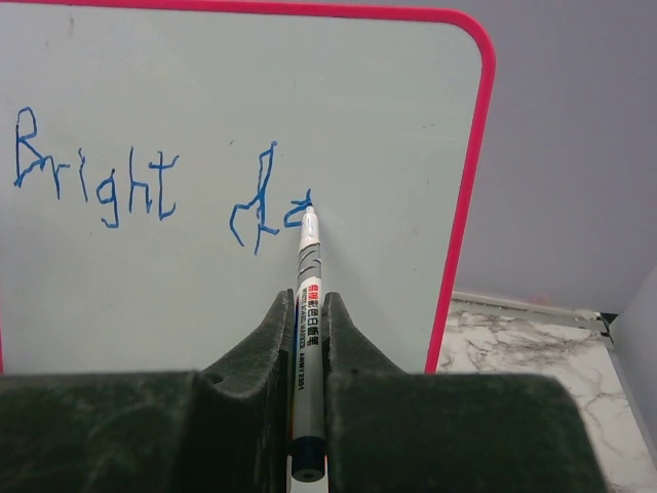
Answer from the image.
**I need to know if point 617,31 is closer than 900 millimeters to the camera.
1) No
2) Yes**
2

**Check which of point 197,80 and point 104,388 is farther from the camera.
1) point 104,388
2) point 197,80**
2

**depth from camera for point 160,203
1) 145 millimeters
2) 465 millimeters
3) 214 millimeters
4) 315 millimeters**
3

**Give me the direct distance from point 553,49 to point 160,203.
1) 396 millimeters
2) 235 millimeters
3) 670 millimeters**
1

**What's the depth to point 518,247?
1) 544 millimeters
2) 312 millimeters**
1

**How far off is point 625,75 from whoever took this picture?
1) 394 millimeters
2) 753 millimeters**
1

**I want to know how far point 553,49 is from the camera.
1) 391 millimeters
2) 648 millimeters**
1

